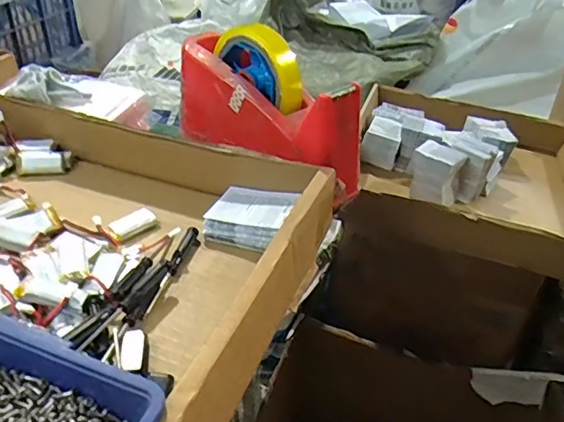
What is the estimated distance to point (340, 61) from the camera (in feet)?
4.201

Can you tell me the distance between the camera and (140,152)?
18.07 inches

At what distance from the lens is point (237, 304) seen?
0.283 metres

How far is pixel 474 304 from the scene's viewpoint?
2.523ft

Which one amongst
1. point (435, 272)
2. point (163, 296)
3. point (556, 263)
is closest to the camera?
point (163, 296)

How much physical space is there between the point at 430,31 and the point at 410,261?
2.698ft

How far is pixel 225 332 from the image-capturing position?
10.54 inches

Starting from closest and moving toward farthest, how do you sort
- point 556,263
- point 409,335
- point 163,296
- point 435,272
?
point 163,296 → point 556,263 → point 435,272 → point 409,335

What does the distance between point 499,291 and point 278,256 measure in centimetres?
52.9

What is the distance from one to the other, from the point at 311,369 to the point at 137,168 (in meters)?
0.565

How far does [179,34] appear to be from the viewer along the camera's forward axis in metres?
1.264

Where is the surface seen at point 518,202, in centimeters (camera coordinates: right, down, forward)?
(34.9, -1.2, 75.6)

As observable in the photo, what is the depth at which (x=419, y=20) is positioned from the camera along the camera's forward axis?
1373mm

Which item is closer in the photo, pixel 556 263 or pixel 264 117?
pixel 264 117

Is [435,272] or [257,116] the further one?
[435,272]

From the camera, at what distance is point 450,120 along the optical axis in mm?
940

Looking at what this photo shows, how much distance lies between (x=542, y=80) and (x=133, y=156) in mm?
1092

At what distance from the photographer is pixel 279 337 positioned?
32.45 inches

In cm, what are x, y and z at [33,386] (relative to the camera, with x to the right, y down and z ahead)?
(-12.0, 8.5, 24.8)

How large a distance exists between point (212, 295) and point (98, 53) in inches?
66.51

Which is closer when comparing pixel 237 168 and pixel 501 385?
pixel 237 168

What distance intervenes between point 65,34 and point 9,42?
250 millimetres

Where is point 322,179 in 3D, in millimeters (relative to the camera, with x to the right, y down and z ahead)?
(30, -24, 389)
